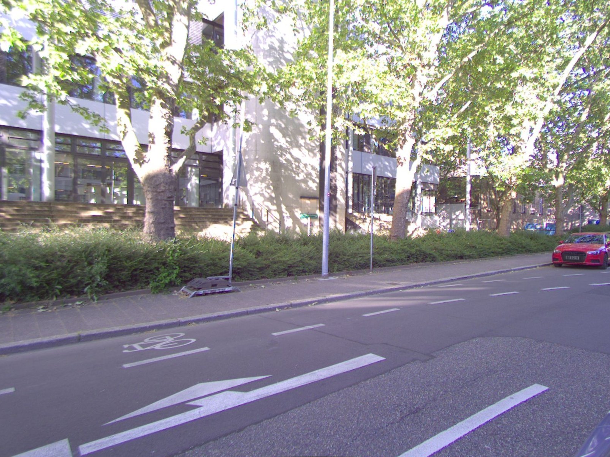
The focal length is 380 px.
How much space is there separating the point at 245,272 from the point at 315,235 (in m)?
4.01

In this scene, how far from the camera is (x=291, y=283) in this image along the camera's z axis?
9.37 metres

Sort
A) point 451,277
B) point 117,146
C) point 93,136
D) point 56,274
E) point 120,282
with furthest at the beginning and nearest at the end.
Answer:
point 117,146 > point 93,136 > point 451,277 > point 120,282 > point 56,274

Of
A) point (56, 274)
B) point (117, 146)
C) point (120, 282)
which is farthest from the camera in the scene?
point (117, 146)

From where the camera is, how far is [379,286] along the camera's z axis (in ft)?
30.7

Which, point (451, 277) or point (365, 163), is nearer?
point (451, 277)

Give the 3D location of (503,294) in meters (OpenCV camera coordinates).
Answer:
(4.51, 1.45, 8.49)

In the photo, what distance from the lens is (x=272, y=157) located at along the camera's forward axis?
19.2m

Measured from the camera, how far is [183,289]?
8.15 metres

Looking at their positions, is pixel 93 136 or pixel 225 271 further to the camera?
pixel 93 136

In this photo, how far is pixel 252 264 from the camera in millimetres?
9559

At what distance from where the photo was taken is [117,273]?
7567 millimetres

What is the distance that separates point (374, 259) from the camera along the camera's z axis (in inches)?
478

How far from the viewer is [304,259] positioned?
1070cm

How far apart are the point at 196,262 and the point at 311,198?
41.7ft

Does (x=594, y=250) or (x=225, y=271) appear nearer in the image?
(x=225, y=271)

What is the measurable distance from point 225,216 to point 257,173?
10.00 ft

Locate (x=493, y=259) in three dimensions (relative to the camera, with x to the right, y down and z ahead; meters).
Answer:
(8.22, 1.30, 16.24)

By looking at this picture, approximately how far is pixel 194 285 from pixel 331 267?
14.6ft

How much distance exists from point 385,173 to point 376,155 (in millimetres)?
1754

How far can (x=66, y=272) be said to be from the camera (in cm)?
709

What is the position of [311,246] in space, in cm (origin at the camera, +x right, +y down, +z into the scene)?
(21, 54, 1138)

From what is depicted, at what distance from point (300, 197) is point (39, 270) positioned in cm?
1434
